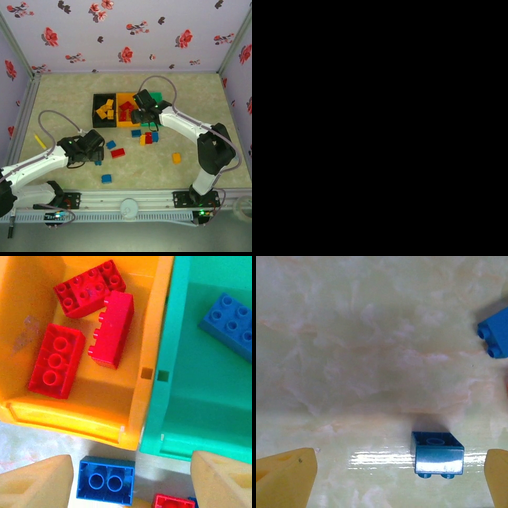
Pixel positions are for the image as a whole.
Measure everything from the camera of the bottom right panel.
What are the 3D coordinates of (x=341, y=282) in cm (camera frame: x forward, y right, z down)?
(15.8, -3.1, -7.6)

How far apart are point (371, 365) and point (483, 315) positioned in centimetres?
9.5

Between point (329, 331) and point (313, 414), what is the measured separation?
0.07 m

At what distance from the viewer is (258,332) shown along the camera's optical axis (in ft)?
0.54

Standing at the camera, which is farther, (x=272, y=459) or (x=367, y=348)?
(x=367, y=348)

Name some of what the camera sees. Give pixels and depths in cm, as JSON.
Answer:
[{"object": "small blue lego", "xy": [438, 454], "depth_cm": 13.0}]

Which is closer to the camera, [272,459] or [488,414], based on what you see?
[272,459]

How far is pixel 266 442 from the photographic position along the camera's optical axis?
16.8 centimetres

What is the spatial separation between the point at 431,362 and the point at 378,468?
9.4 centimetres

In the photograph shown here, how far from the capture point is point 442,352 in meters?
0.16

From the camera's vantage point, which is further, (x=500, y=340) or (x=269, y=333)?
(x=269, y=333)

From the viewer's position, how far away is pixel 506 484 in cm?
7.3

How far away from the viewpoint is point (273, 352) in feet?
0.54

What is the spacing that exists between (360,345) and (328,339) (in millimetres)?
25

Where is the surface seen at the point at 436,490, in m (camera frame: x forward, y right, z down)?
(0.164, 0.044, 0.088)

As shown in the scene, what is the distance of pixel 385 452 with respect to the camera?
6.48 inches

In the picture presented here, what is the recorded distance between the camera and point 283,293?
16.1 centimetres

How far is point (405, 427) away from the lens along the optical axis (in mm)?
163
